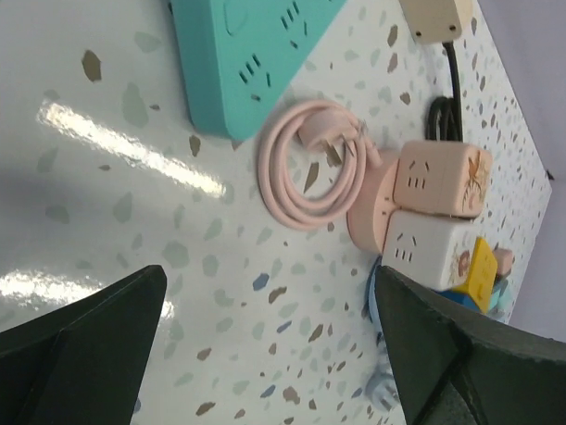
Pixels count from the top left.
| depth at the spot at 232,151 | 9.2 in |
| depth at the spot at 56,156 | 6.7 in |
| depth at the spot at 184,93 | 8.1 in |
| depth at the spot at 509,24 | 18.0 in |
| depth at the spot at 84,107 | 6.9 in |
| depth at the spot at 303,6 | 8.1 in |
